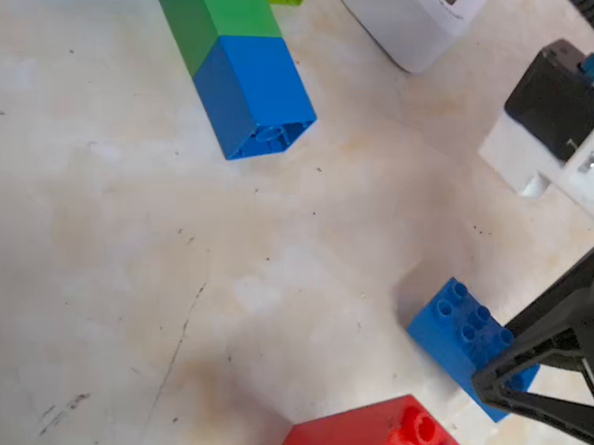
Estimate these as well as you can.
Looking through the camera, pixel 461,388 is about twenty-five centimetres away.
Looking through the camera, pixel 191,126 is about twenty-five centimetres away.
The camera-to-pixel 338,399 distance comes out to twenty-three centimetres.
